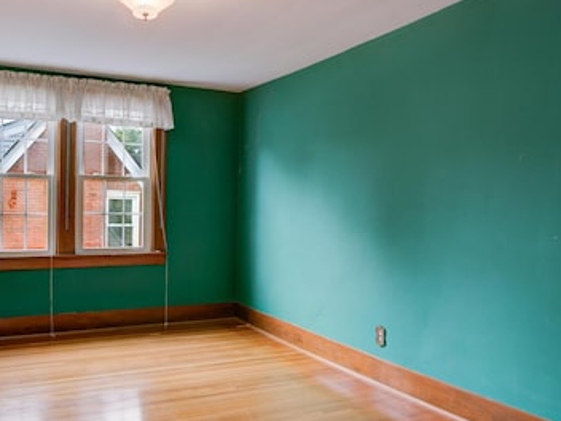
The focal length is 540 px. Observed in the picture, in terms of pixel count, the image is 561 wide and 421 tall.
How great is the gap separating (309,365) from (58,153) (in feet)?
9.54

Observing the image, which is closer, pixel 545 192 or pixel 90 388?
pixel 545 192

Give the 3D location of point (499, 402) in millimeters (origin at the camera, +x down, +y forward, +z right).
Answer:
(1036, 3049, 1162)

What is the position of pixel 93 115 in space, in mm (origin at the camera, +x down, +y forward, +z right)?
(-875, 4773, -1731)

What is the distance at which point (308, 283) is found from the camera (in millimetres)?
4594

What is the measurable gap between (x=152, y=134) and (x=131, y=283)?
1.48m

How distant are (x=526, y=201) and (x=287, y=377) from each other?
6.43 ft

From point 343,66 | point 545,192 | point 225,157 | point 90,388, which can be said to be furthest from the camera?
point 225,157

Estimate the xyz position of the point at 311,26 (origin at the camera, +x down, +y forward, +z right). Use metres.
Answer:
(-1.23, 3.66, 0.19)

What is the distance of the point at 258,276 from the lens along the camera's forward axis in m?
5.34

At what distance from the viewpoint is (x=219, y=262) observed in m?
5.62

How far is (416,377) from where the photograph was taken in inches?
139

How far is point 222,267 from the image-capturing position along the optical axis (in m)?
5.64

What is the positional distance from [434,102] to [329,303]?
1.74 meters

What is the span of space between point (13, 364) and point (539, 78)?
12.8 ft

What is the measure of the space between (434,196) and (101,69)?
304cm

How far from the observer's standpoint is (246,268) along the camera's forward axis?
5.55 m

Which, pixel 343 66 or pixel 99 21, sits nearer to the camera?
pixel 99 21

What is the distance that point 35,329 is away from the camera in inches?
183

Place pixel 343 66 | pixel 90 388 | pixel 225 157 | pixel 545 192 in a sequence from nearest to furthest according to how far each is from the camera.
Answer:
pixel 545 192
pixel 90 388
pixel 343 66
pixel 225 157

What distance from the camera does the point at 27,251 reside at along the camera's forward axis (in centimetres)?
466

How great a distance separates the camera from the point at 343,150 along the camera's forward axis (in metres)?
4.26

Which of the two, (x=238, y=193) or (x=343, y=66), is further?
(x=238, y=193)
